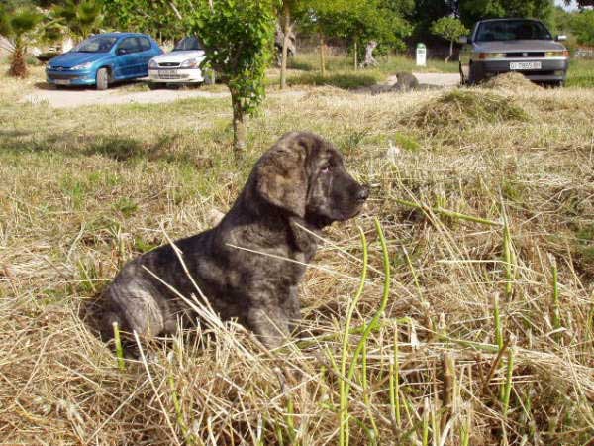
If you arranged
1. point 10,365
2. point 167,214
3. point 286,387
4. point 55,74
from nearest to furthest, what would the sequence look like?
point 286,387 < point 10,365 < point 167,214 < point 55,74

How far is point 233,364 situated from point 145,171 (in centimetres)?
428

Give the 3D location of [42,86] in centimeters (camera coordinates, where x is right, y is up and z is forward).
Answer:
(-884, 472, 2055)

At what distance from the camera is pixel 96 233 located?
4.48 m

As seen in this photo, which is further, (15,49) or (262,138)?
(15,49)

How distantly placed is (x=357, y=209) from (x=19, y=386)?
181 cm

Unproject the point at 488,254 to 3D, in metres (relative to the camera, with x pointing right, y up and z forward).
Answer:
(1.27, -0.21, 3.94)

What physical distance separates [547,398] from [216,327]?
57.0 inches

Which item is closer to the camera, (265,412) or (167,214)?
(265,412)

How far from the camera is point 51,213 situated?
4.84 meters

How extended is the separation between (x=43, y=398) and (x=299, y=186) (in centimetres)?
150

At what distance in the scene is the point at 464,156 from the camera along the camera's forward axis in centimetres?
612

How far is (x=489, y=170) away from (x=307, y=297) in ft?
7.61

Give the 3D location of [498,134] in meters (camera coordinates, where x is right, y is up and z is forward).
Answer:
(2.50, 1.10, 7.36)

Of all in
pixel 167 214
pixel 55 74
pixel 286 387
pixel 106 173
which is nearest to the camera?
pixel 286 387

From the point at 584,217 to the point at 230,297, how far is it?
2.88 metres

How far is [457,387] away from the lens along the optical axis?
2229mm

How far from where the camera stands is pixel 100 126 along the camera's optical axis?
1076 centimetres

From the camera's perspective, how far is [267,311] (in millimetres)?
2959

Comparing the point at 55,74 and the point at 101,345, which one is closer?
the point at 101,345

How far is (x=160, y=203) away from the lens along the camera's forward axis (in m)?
5.12

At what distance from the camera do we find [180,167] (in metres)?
6.60

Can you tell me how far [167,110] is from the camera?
12.9m
